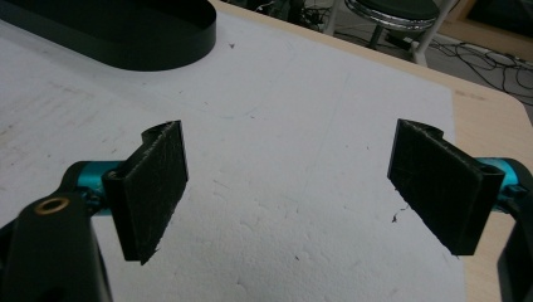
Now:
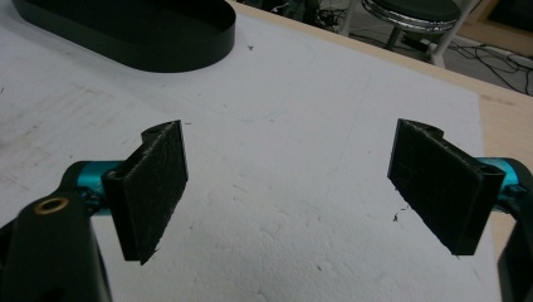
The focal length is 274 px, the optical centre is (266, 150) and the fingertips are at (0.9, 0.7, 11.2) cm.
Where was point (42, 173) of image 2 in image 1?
[19, 172]
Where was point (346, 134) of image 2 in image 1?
[325, 129]
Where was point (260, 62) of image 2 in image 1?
[242, 60]
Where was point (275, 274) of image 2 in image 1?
[254, 265]
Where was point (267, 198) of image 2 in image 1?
[246, 192]
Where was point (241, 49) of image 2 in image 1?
[223, 47]
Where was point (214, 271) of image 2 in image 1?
[194, 263]
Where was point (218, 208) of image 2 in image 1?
[198, 203]
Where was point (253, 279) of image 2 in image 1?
[232, 271]
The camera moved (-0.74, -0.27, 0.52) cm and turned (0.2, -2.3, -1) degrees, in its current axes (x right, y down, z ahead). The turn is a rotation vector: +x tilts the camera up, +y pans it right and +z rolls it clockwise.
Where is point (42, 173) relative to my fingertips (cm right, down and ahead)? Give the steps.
Same point in image 1: (19, 172)
Lens distortion: small
Without the rotation = (19, 172) rotated by (-0.2, 2.3, 1) degrees = (38, 168)
Parallax in y = 168 - 173 = -5 px, too small to triangulate
Depth: about 19.4 cm
Right of the camera = (x - centre x) * depth / focal length = (42 - 266) * 19.4 / 274 = -15.9 cm
Down from the camera = (y - centre y) * depth / focal length = (173 - 150) * 19.4 / 274 = 1.6 cm
Offset = (right, down, depth) - fingertips = (-15.9, 1.6, 19.4) - (0.9, 0.7, 11.2) = (-16.8, 0.9, 8.2) cm
Is that point where the fingertips would close? no
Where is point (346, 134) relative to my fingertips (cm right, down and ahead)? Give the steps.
Same point in image 1: (325, 129)
Lens distortion: small
Without the rotation = (325, 129) rotated by (-0.2, 2.3, 1) degrees = (337, 131)
Parallax in x = 337 - 346 = -9 px, too small to triangulate
Depth: about 25.4 cm
Right of the camera = (x - centre x) * depth / focal length = (346 - 266) * 25.4 / 274 = 7.4 cm
Down from the camera = (y - centre y) * depth / focal length = (134 - 150) * 25.4 / 274 = -1.5 cm
Offset = (right, down, depth) - fingertips = (7.4, -1.5, 25.4) - (0.9, 0.7, 11.2) = (6.5, -2.2, 14.2) cm
Is that point where the fingertips would close? no
